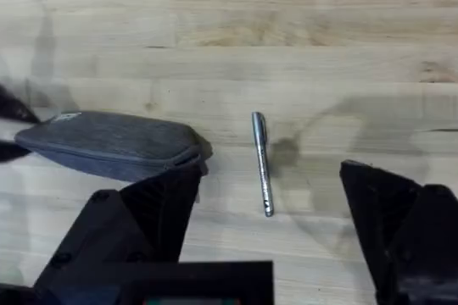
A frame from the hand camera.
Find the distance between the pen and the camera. Looks like 0.415 meters.
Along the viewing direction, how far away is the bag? Its depth is about 0.367 meters.
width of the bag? Looks like 0.086 meters.
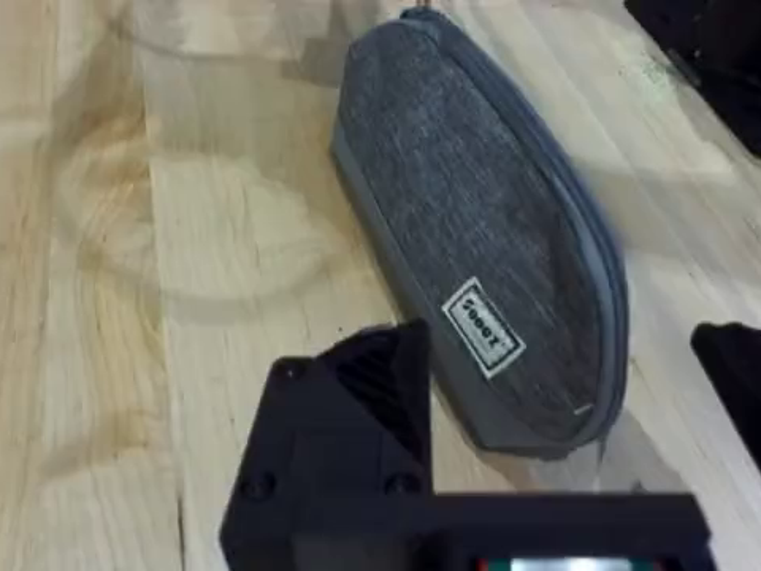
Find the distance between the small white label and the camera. Looks like 0.227 meters.
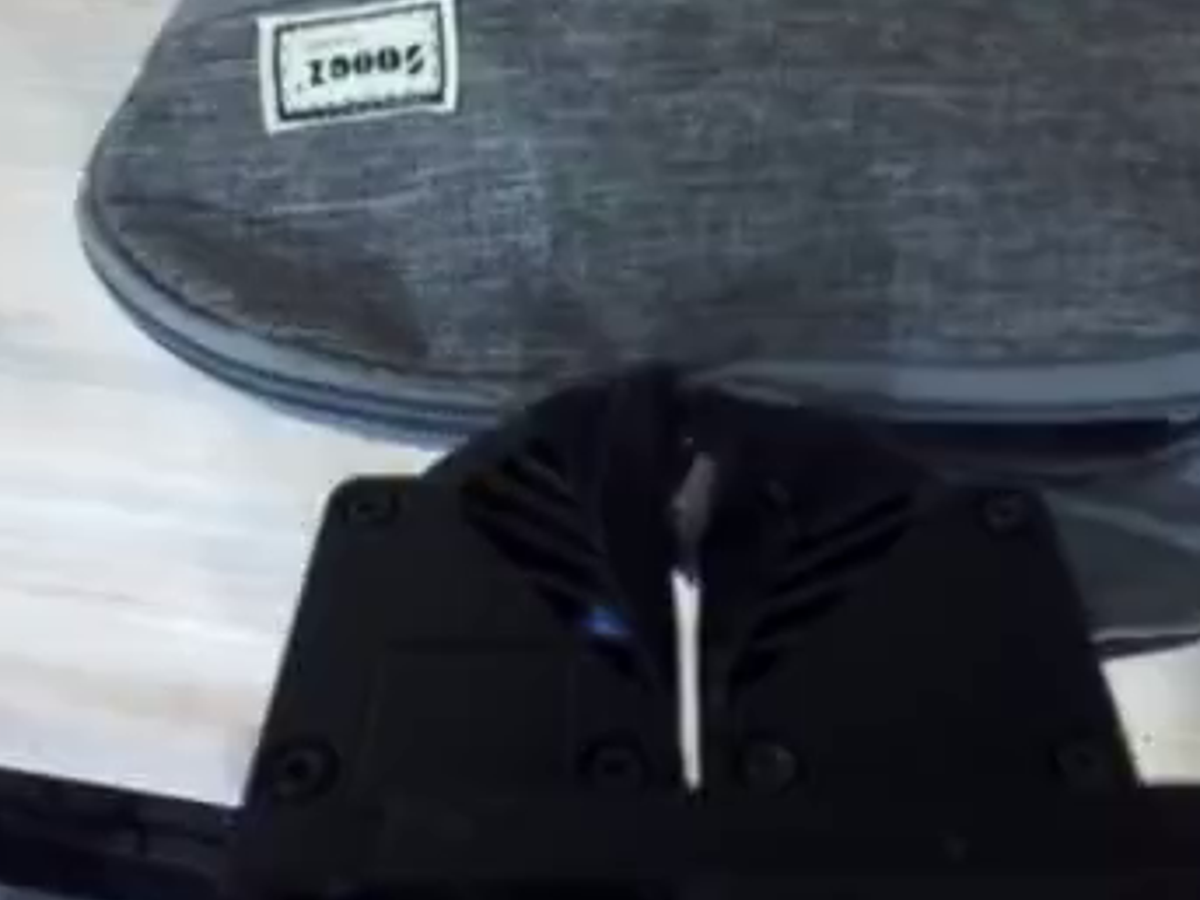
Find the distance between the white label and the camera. Looks like 0.222 meters.
